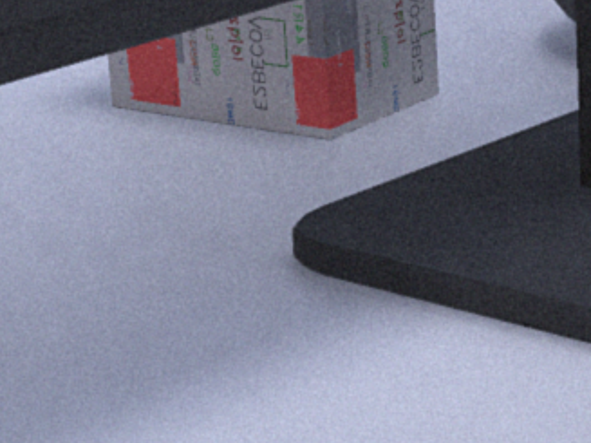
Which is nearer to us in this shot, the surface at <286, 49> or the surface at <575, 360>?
surface at <575, 360>
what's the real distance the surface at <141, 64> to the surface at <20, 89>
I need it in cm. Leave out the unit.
6.8
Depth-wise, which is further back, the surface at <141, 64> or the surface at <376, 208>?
surface at <141, 64>
